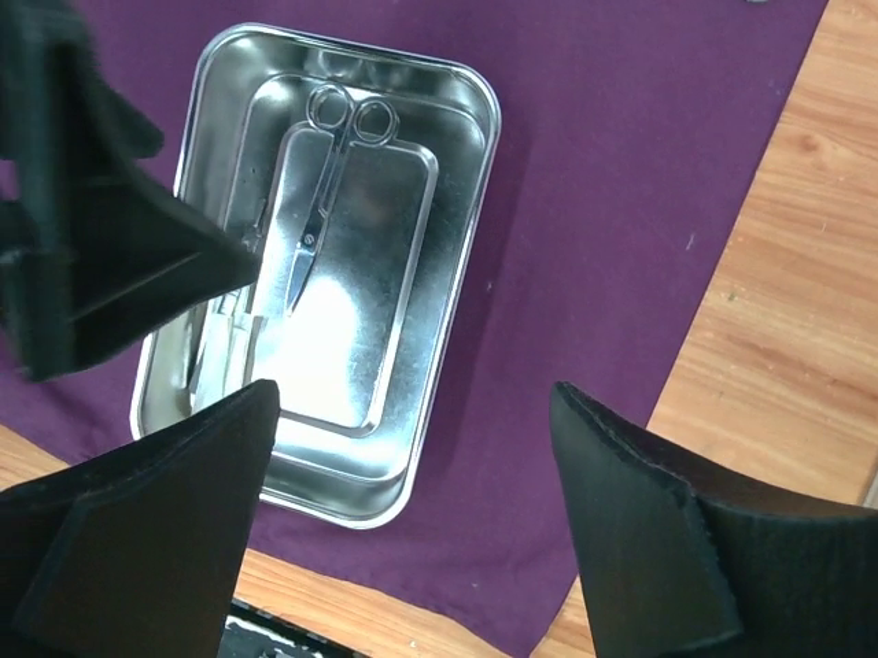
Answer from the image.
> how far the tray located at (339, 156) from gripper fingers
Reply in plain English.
The distance from the fingertips to the tray located at (339, 156) is 20.5 cm.
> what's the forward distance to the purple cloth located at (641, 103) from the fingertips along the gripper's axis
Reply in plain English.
The forward offset of the purple cloth located at (641, 103) from the gripper's fingertips along the gripper's axis is 19.6 cm.
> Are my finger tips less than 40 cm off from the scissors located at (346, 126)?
yes
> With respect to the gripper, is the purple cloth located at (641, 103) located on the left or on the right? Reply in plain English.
In this image, the purple cloth located at (641, 103) sits on the gripper's right.
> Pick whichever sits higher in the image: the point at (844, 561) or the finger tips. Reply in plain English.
The finger tips are higher in the image.
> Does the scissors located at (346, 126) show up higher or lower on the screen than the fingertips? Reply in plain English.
The scissors located at (346, 126) is higher in the picture.
